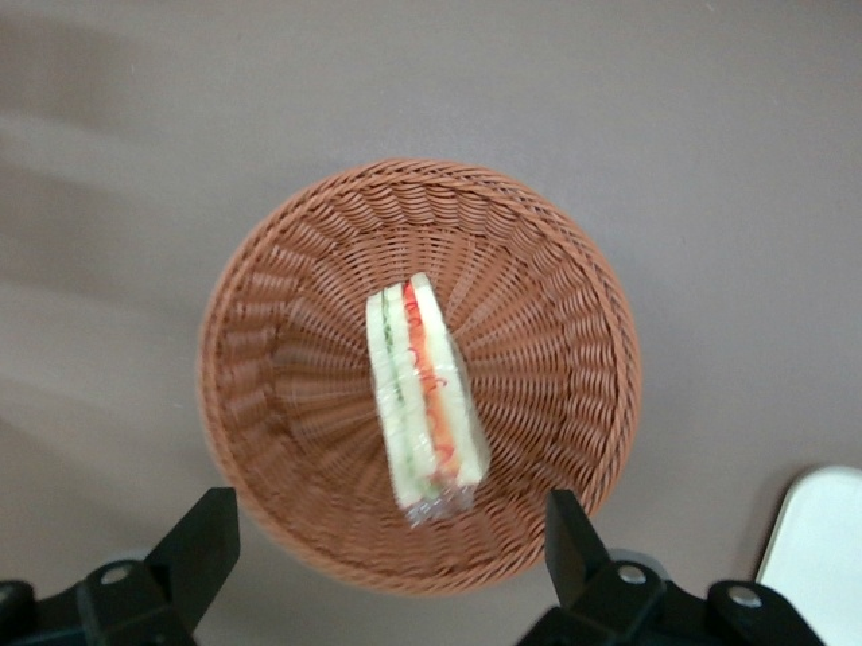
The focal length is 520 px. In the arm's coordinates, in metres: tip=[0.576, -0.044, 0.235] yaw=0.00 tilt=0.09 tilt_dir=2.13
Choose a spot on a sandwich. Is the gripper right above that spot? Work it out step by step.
Sandwich: at (422, 397)
Spot straight below the gripper: (423, 404)
Offset right in the picture ≈ -0.001 m
Offset up in the picture ≈ 0.003 m
Picture right, in the arm's axes = (cos(yaw), sin(yaw)) = (cos(0.00), sin(0.00)) = (1.000, 0.000)
Picture up, in the arm's axes = (-sin(yaw), cos(yaw)) = (0.000, 1.000)
Move = offset right × picture right + offset up × picture up = -0.001 × (1.000, 0.000) + 0.003 × (0.000, 1.000) = (-0.001, 0.003) m
New position = tip + move = (0.576, -0.044) + (-0.001, 0.003) = (0.575, -0.041) m
Length of the move = √((-0.001)² + 0.003²) = 0.003 m
Lined up (within 0.02 m)? 0.003 < 0.02, so yes
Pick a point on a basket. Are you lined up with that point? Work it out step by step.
Basket: at (283, 338)
Spot straight below the gripper: (423, 404)
Offset right in the picture ≈ -0.109 m
Offset up in the picture ≈ 0.028 m
Picture right, in the arm's axes = (cos(yaw), sin(yaw)) = (cos(0.00), sin(0.00)) = (1.000, 0.000)
Picture up, in the arm's axes = (-sin(yaw), cos(yaw)) = (0.000, 1.000)
Move = offset right × picture right + offset up × picture up = -0.109 × (1.000, 0.000) + 0.028 × (0.000, 1.000) = (-0.109, 0.028) m
New position = tip + move = (0.576, -0.044) + (-0.109, 0.028) = (0.467, -0.016) m
Length of the move = √((-0.109)² + 0.028²) = 0.113 m
Lined up (within 0.02 m)? 0.113 ≥ 0.02, so no
